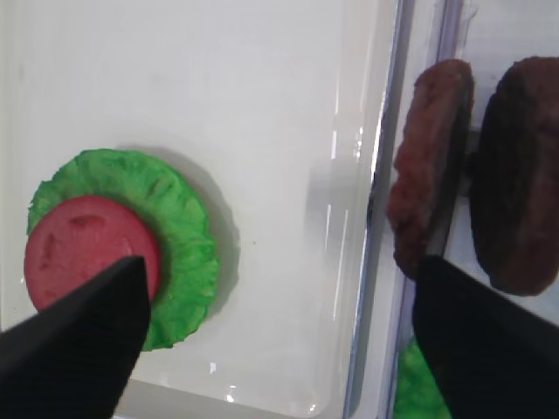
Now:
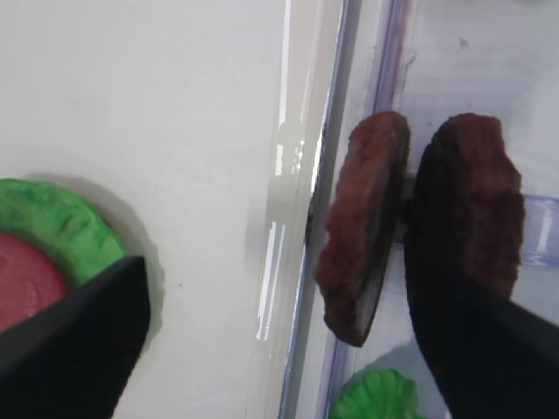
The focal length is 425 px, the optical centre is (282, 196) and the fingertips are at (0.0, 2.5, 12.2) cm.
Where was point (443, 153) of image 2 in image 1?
[508, 98]
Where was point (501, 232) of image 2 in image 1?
out of view
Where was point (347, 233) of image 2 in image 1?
[415, 169]
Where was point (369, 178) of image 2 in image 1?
[436, 117]
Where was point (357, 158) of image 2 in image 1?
[424, 100]
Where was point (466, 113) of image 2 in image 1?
[531, 57]
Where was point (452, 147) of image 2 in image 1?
[517, 89]
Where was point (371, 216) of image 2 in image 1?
[439, 153]
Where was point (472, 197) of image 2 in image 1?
[538, 128]
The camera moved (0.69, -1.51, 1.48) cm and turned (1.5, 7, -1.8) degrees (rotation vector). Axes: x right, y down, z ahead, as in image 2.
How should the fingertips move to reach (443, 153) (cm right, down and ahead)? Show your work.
Same point in image 1: (508, 98)
Lens distortion: small
Corrected for the turn = (508, 98) rotated by (-1.5, -7, 1.8) degrees = (447, 121)
Shift in y = 121 - 153 = -32 px
Pixels from centre = 121 - 196 = -75 px
Depth = (focal length * move down - pixels from centre * move ahead) / shift = (425 * (-1.51) - (-75) * 1.48) / (-32) = (-641.75 - (-111)) / (-32) = -530.75 / (-32) = 16.6 cm
Right of the camera = (x - centre x) * depth / focal length = (443 - 282) * 16.6 / 425 = 6.3 cm
Down from the camera = (y - centre y) * depth / focal length = (153 - 196) * 16.6 / 425 = -1.7 cm
Offset = (right, down, depth) - fingertips = (6.3, -1.7, 16.6) - (0.0, 2.5, 12.2) = (6.3, -4.2, 4.4) cm
If I closed now, would that point be between the fingertips? no
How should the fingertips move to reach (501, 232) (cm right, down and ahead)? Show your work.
Same point in image 1: out of view, so can't triangulate
Estimated depth: about 12.0 cm
Right of the camera = (x - centre x) * depth / focal length = (501 - 282) * 12.0 / 425 = 6.2 cm
Down from the camera = (y - centre y) * depth / focal length = (232 - 196) * 12.0 / 425 = 1.0 cm
Offset = (right, down, depth) - fingertips = (6.2, 1.0, 12.0) - (0.0, 2.5, 12.2) = (6.2, -1.5, -0.2) cm
If I closed now, would that point be between the fingertips? no
